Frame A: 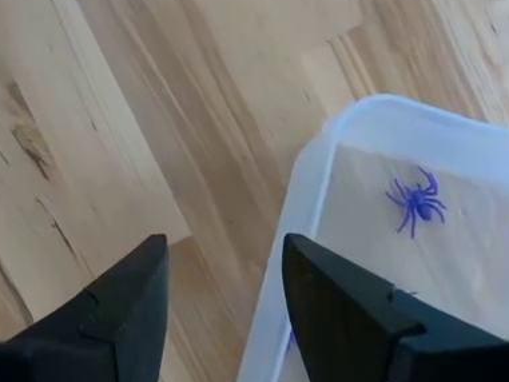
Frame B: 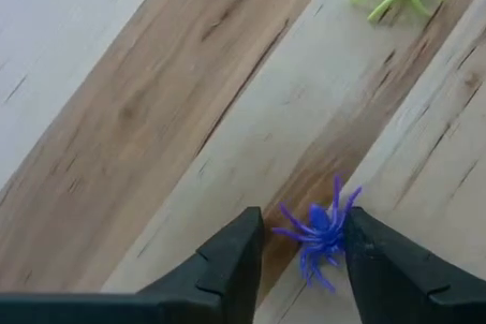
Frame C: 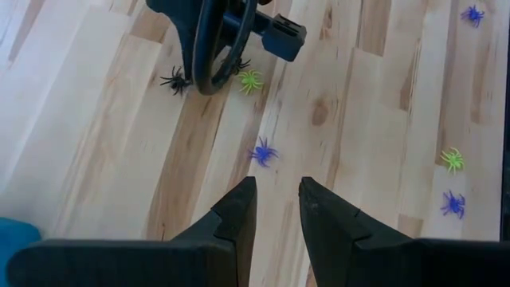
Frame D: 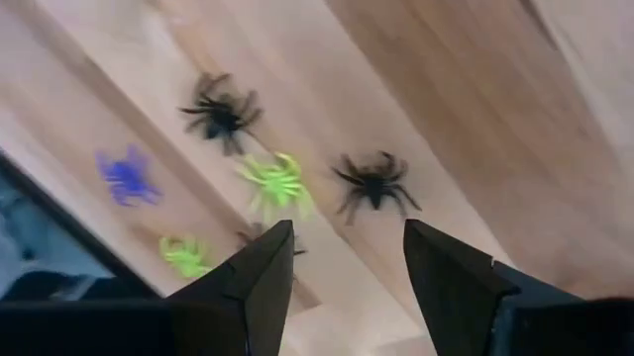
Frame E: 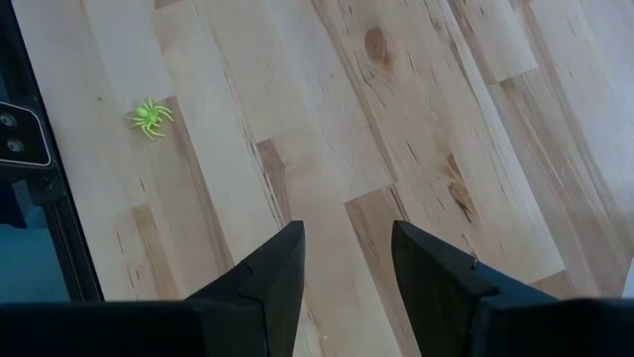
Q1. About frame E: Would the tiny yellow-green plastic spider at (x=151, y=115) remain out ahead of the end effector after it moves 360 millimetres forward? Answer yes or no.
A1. no

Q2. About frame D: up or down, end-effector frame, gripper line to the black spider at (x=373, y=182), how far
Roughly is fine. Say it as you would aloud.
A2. ten millimetres up

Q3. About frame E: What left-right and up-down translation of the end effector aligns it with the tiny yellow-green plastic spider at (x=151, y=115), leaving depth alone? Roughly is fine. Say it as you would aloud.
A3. one hundred forty millimetres to the left / sixteen millimetres up

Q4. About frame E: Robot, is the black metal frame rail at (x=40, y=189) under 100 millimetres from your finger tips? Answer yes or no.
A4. no

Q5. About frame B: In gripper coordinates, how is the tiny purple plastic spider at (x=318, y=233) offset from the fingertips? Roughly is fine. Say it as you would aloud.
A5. four millimetres to the right / two millimetres down / one millimetre back

